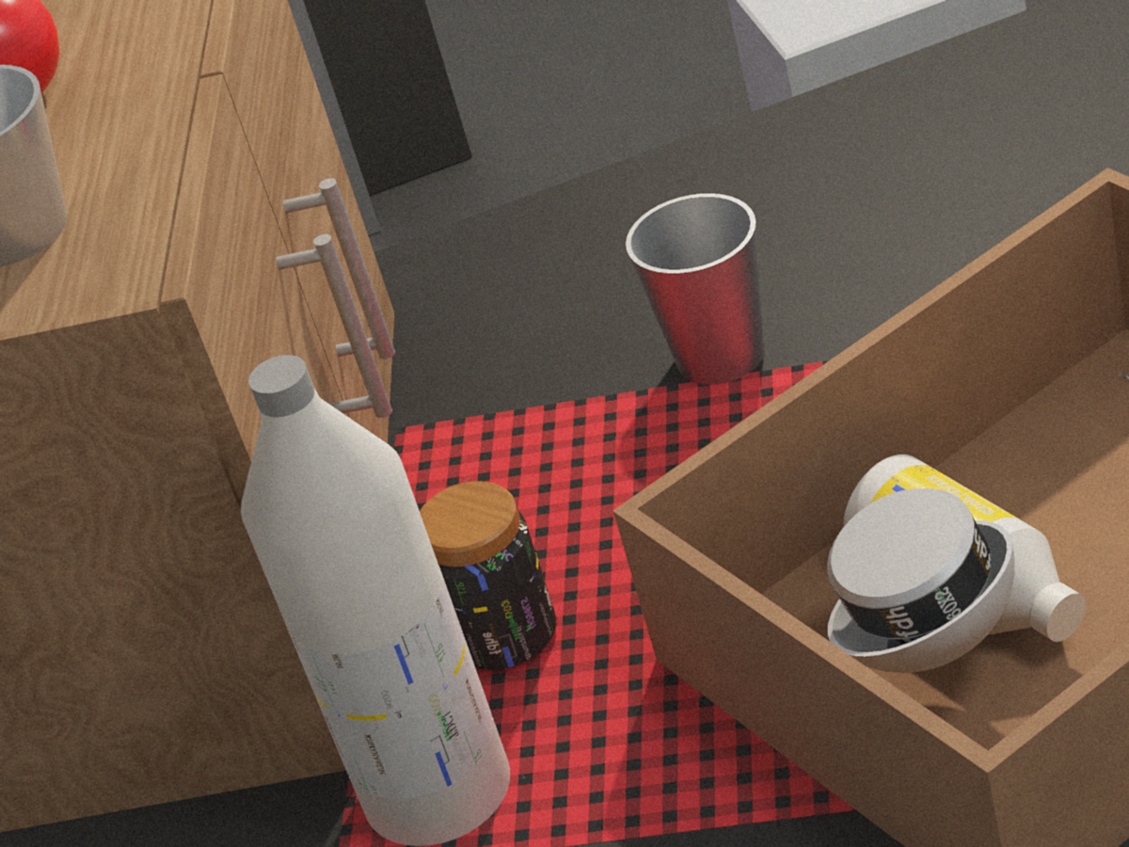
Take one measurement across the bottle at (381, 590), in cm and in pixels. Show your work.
True size ≈ 8.6 cm
Opposite edges: (288, 628), (439, 568)
Size in the image = √((439 - 288)² + (628 - 568)²) = 162 px
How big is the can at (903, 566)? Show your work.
True size ≈ 8.4 cm
Opposite edges: (842, 603), (976, 523)
Size in the image = √((976 - 842)² + (603 - 523)²) = 156 px
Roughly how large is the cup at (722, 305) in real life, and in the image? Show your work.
True size ≈ 12.5 cm
Opposite edges: (676, 199), (750, 371)
Size in the image = √((750 - 676)² + (371 - 199)²) = 187 px
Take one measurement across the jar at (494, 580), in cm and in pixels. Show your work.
True size ≈ 11.4 cm
Opposite edges: (460, 483), (524, 662)
Size in the image = √((524 - 460)² + (662 - 483)²) = 190 px
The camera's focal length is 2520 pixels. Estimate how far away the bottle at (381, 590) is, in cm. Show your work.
Depth = focal length · true size / size in the image = 2520 · 8.6 / 162 = 133.8 cm
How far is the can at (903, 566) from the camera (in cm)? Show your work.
Depth = focal length · true size / size in the image = 2520 · 8.4 / 156 = 135.7 cm
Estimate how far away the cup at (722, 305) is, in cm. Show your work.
Depth = focal length · true size / size in the image = 2520 · 12.5 / 187 = 168.4 cm
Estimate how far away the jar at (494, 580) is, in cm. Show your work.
Depth = focal length · true size / size in the image = 2520 · 11.4 / 190 = 151.2 cm
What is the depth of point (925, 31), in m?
2.88
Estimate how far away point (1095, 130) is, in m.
1.81
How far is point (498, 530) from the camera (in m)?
1.46
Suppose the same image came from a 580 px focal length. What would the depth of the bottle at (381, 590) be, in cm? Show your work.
Depth = focal length · true size / size in the image = 580 · 8.6 / 162 = 30.8 cm
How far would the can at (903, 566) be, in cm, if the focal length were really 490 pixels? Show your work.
Depth = focal length · true size / size in the image = 490 · 8.4 / 156 = 26.4 cm
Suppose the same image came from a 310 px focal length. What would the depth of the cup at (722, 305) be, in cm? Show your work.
Depth = focal length · true size / size in the image = 310 · 12.5 / 187 = 20.7 cm
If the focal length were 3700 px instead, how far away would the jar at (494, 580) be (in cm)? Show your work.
Depth = focal length · true size / size in the image = 3700 · 11.4 / 190 = 222.0 cm
